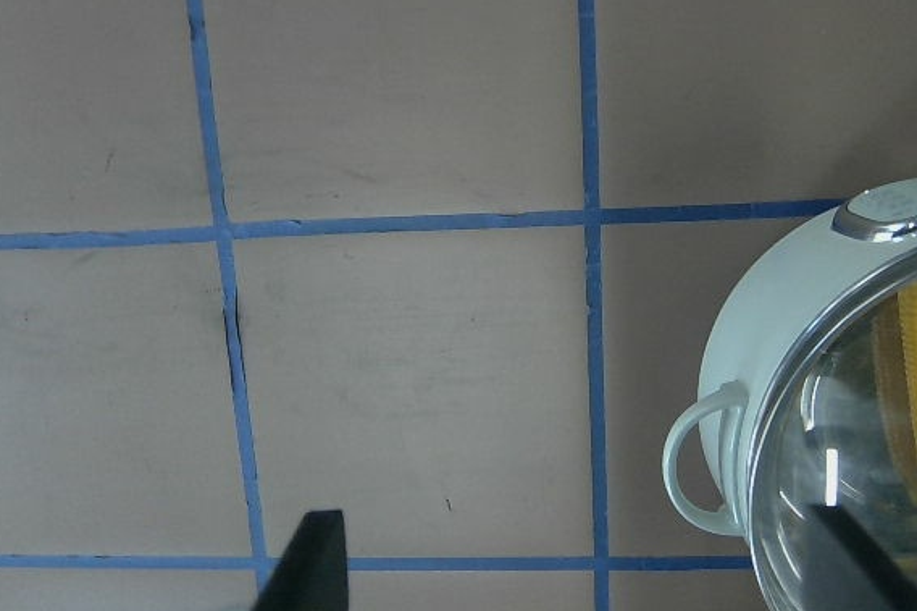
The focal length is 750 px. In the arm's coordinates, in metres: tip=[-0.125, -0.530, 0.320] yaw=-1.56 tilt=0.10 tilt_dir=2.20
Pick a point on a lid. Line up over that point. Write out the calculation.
Lid: at (887, 422)
Where the gripper would land: (571, 264)
Error right in the image ≈ 0.186 m
Error up in the image ≈ -0.086 m
Image right, in the arm's axes = (cos(yaw), sin(yaw)) = (cos(-1.56), sin(-1.56)) = (0.011, -1.000)
Image up, in the arm's axes = (-sin(yaw), cos(yaw)) = (1.000, 0.011)
Move = error right × image right + error up × image up = 0.186 × (0.011, -1.000) + (-0.086) × (1.000, 0.011) = (-0.084, -0.187) m
Goal = tip + move = (-0.125, -0.530) + (-0.084, -0.187) = (-0.209, -0.717) m
Length of the move = √((-0.084)² + (-0.187)²) = 0.205 m
Lined up to begin with (within 0.02 m)? 0.205 ≥ 0.02, so no
